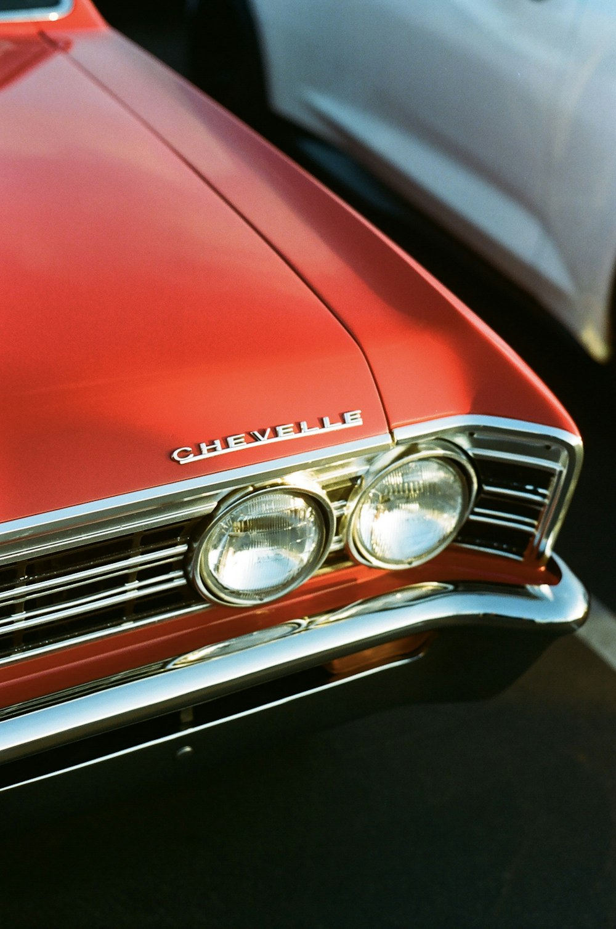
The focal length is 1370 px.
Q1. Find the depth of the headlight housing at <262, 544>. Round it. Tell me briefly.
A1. Looks like 5 ft.

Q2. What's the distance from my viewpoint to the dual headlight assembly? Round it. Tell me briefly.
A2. Its depth is about 5 ft.

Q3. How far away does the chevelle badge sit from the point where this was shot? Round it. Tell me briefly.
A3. Depth: 5 ft.

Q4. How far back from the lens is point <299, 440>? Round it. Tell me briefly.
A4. 5 ft.

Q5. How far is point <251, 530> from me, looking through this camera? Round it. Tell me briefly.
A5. It's about 5 ft away.

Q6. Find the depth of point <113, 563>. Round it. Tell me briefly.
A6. 5 ft or so.

